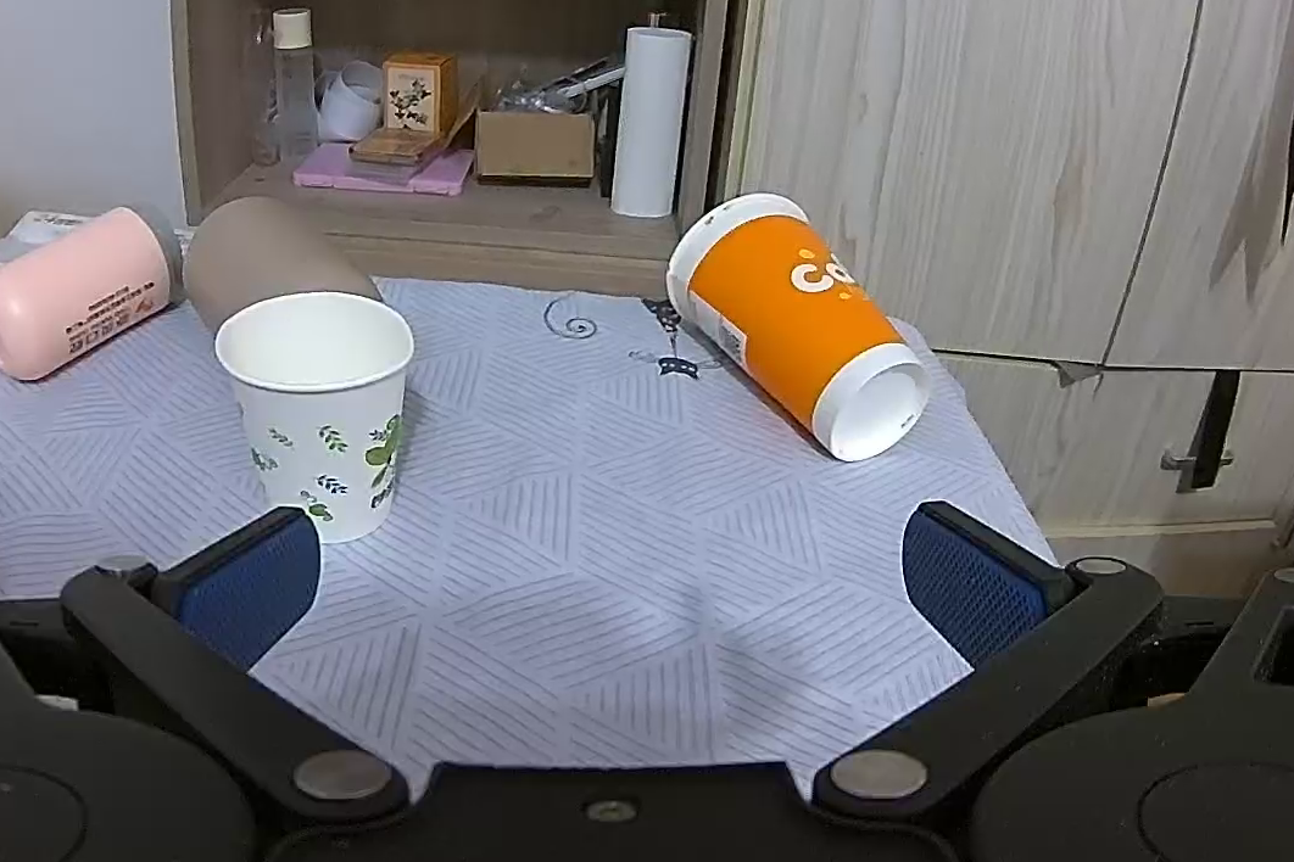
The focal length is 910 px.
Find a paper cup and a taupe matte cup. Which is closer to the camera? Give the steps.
Paper cup: pixel (324, 340), depth ≈ 34.6 cm
Taupe matte cup: pixel (256, 247), depth ≈ 39.9 cm
Depths: 34.6 < 39.9
Answer: paper cup
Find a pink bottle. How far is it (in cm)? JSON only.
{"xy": [67, 296], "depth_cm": 39.6}
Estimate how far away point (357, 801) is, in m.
0.053
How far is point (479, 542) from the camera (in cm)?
34.6
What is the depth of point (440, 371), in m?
0.449
